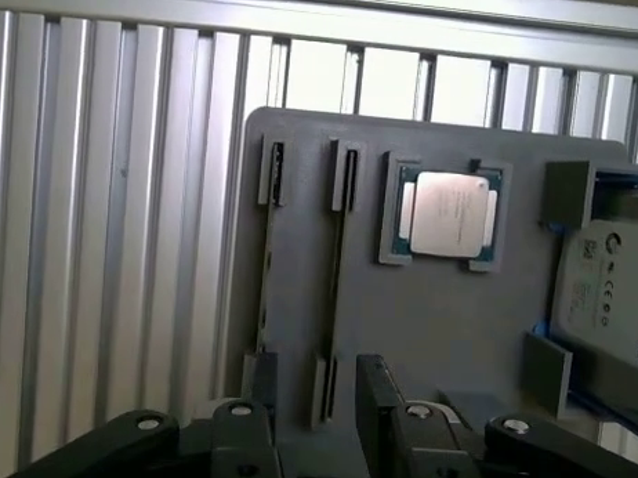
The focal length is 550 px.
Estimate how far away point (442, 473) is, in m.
0.083
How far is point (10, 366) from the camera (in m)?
0.292
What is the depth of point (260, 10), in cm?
28.7
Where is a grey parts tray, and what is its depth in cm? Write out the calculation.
Position in the image: (318, 296)
Edges: (232, 286), (544, 316)
Size in the image = √((544 − 232)² + (316 − 286)²) = 313 px
Real size ≈ 17.2 cm
Depth = focal length × real size / size in the image = 550 × 17.2 / 313 = 30.2 cm
